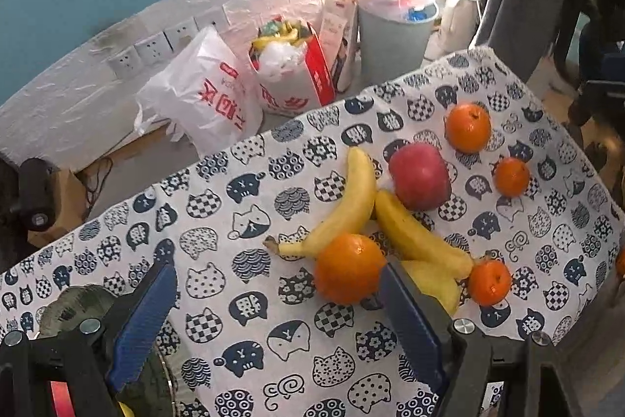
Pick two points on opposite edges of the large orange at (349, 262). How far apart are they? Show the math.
True size ≈ 6.4 cm
Endpoints: (337, 303), (359, 234)
Size in pixels = √((359 − 337)² + (303 − 234)²) = 72 px
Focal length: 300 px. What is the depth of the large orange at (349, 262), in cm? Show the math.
Distance = focal length × true size ÷ size in pixels = 300 × 6.4 ÷ 72 = 26.7 cm
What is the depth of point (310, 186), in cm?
34.7
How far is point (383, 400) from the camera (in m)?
0.215
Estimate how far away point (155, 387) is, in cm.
26.0
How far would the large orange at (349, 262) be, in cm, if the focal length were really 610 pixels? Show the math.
Distance = focal length × true size ÷ size in pixels = 610 × 6.4 ÷ 72 = 54.2 cm
